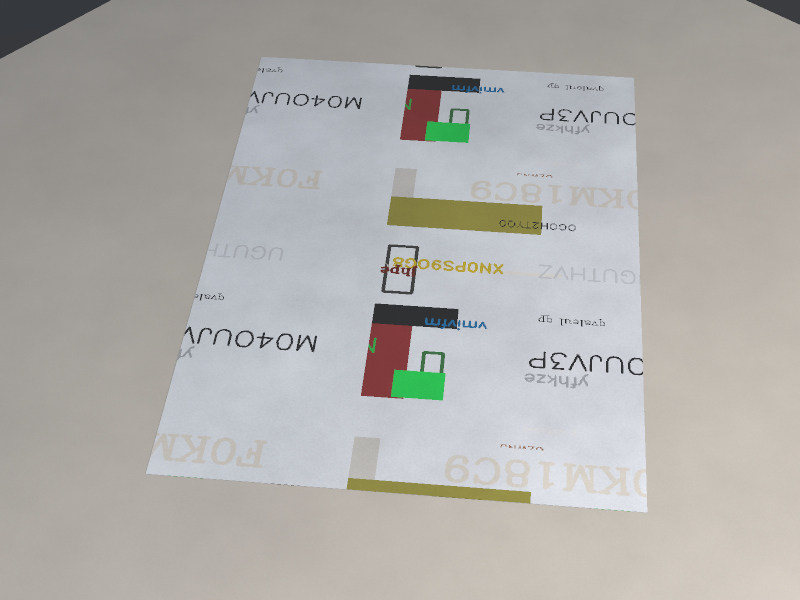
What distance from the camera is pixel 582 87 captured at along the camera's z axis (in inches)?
30.87

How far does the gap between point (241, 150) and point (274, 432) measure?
0.632 feet

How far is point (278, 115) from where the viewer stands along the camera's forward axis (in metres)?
0.77

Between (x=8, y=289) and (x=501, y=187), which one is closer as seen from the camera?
(x=8, y=289)

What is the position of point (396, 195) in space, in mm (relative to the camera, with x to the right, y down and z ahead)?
(-2, -53, 721)

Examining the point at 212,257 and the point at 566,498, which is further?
the point at 212,257

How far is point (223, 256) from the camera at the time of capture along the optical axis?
69.0 centimetres

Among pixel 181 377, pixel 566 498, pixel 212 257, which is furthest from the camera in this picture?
pixel 212 257

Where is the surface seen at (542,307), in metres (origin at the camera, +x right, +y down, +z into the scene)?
(0.067, 0.004, 0.666)

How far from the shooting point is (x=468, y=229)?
703 millimetres

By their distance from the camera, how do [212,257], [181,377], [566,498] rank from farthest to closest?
[212,257] > [181,377] > [566,498]

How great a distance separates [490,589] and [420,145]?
10.81 inches

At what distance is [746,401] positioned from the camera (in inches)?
24.62

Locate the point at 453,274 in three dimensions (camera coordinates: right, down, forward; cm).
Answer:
(2.6, -1.2, 68.1)

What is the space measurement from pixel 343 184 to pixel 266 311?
0.10 m

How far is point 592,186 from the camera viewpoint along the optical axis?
0.73m

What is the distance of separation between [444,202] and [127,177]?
164 millimetres

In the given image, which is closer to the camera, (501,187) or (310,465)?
(310,465)

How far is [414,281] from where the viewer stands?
0.68m

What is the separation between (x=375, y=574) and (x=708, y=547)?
0.14 meters

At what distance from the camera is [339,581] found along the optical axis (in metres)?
0.56

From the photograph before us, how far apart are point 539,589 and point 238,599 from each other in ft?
0.39

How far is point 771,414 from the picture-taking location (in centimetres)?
62.0
